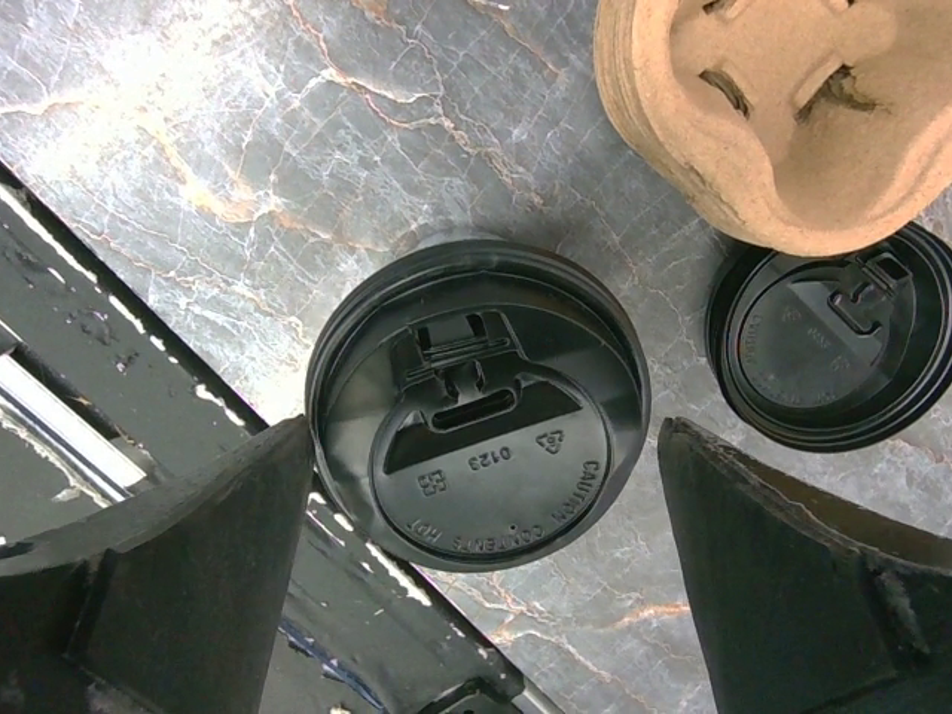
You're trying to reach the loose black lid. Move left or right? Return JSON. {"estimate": "right"}
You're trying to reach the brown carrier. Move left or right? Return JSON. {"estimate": "right"}
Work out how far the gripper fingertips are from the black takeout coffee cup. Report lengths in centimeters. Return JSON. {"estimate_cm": 0.8}
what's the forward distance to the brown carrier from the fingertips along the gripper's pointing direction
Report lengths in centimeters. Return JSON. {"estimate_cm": 10.7}
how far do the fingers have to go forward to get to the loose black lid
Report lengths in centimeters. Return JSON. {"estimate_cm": 8.0}
